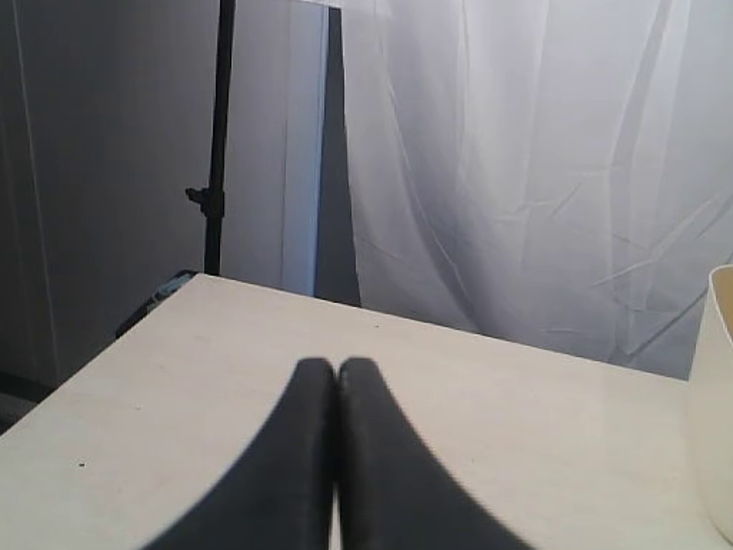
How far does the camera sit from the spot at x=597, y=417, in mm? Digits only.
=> 702
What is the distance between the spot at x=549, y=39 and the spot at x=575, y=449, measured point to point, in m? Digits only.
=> 0.456
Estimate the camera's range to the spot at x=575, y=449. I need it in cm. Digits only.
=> 65.7
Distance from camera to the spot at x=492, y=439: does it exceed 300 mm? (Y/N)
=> Y
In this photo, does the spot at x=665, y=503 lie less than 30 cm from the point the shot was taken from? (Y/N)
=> N
